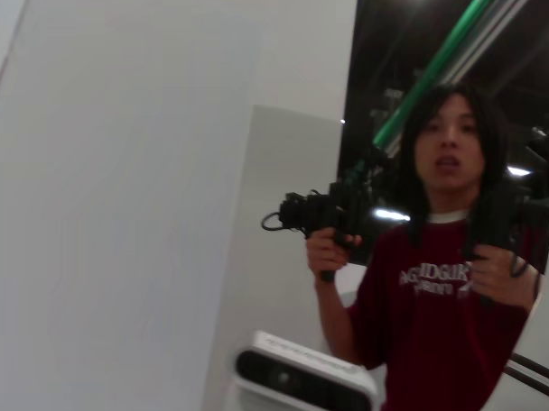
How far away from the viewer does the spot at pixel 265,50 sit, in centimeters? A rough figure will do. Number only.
220

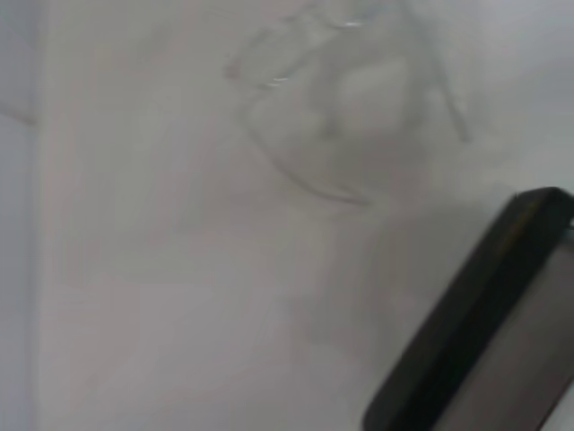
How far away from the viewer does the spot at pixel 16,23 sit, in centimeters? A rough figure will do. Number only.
59

